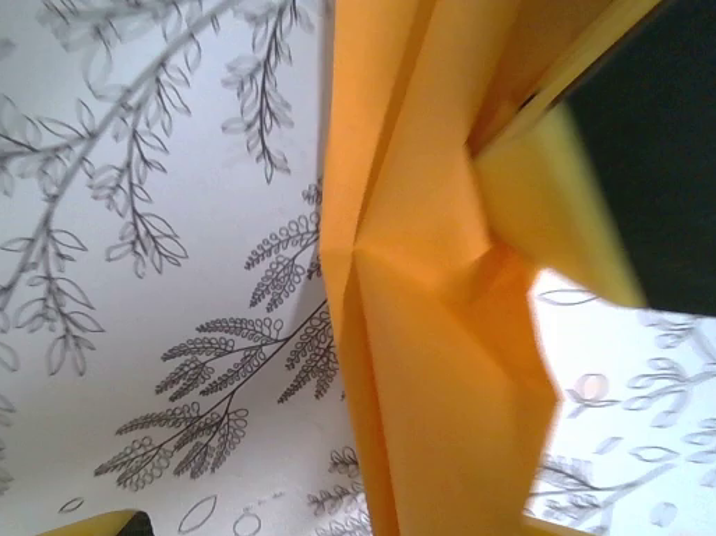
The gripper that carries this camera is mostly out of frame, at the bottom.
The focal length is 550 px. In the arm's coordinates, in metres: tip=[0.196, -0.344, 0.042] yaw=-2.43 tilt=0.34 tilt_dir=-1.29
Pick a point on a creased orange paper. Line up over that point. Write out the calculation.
Creased orange paper: pixel (395, 293)
Going straight down, the gripper lands at: (284, 472)
Offset right in the picture ≈ 0.023 m
Offset up in the picture ≈ 0.040 m
Picture right, in the arm's axes = (cos(yaw), sin(yaw)) = (cos(-2.43), sin(-2.43)) = (-0.757, -0.653)
Picture up, in the arm's axes = (-sin(yaw), cos(yaw)) = (0.653, -0.757)
Move = offset right × picture right + offset up × picture up = 0.023 × (-0.757, -0.653) + 0.040 × (0.653, -0.757) = (0.009, -0.045) m
New position = tip + move = (0.196, -0.344) + (0.009, -0.045) = (0.205, -0.389) m
Distance to move = √(0.009² + (-0.045)²) = 0.046 m
Lined up before moving (within 0.02 m)? 0.046 ≥ 0.02, so no
